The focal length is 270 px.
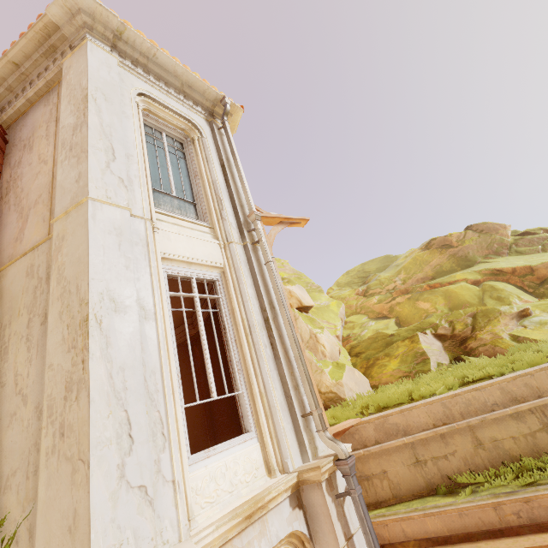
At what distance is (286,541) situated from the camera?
137 inches

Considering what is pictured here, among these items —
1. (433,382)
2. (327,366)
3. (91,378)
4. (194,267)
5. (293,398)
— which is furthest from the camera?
(327,366)

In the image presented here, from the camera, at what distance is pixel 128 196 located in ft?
13.1

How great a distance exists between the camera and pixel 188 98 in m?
6.73

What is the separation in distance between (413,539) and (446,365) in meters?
5.61

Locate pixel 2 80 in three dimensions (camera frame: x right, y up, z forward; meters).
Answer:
(-5.57, 3.97, 5.63)

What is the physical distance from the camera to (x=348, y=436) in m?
6.18

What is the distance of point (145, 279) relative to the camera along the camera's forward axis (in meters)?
3.65

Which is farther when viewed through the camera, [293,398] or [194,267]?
[194,267]

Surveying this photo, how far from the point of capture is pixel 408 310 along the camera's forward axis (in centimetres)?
1540

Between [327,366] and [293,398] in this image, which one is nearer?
[293,398]

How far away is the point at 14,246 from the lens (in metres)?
4.34

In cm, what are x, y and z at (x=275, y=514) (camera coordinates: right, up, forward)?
(2, -298, 340)

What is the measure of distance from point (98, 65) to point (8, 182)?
9.04ft

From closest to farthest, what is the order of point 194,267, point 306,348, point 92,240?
1. point 92,240
2. point 194,267
3. point 306,348

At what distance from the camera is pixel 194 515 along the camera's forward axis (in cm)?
289

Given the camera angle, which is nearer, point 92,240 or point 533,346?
point 92,240

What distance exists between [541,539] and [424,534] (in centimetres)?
167

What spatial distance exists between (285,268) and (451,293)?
34.5ft

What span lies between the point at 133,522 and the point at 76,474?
2.08ft

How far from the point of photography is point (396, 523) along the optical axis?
16.6 ft

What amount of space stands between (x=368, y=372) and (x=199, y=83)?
34.9 ft

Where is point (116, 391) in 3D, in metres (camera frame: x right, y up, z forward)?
(-1.56, -1.17, 2.72)
